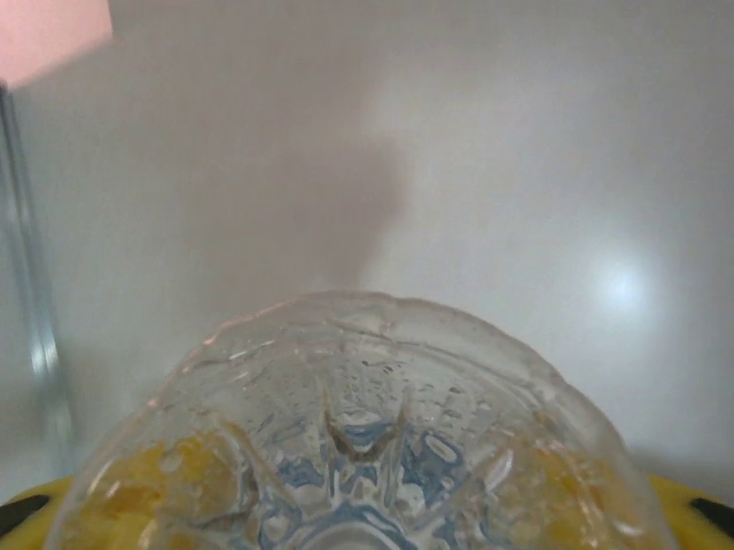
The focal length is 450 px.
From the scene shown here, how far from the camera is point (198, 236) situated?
2.125 ft

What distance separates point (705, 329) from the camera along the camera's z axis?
17.52 inches

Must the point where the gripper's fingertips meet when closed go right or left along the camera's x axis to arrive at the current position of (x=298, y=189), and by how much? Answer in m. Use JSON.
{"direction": "left", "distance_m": 0.088}

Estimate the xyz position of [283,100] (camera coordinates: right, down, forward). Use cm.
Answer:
(-10.5, -22.6, 56.9)

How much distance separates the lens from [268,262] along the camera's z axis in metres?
0.61

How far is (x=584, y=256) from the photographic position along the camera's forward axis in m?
0.47

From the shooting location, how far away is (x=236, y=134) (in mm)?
601

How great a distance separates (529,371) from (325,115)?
0.38m

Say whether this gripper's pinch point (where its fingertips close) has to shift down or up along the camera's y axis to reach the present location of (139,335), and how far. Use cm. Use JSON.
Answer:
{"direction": "down", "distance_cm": 5.4}

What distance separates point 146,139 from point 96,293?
0.27m

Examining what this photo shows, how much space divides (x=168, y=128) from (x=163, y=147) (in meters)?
0.03

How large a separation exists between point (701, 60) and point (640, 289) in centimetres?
22.1

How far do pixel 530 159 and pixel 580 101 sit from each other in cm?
7.3

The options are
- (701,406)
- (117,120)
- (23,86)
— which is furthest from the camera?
(23,86)

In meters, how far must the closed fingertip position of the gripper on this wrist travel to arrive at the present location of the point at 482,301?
0.44

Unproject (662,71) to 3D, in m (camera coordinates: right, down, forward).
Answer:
(0.283, -0.199, 0.429)

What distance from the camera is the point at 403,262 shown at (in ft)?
1.78

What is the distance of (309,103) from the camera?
0.56m

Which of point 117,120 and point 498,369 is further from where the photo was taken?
point 117,120

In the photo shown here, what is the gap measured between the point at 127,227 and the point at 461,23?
553 millimetres

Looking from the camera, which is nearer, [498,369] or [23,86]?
[498,369]

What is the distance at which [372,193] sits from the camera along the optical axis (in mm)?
545

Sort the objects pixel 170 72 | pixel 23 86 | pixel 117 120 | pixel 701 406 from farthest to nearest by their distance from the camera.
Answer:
pixel 23 86
pixel 117 120
pixel 170 72
pixel 701 406

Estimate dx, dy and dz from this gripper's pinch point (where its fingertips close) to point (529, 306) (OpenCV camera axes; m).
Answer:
(0.180, -0.005, 0.407)

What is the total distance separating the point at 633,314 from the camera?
1.528ft

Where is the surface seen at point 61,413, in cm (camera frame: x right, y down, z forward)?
(-55.2, 24.3, 80.9)
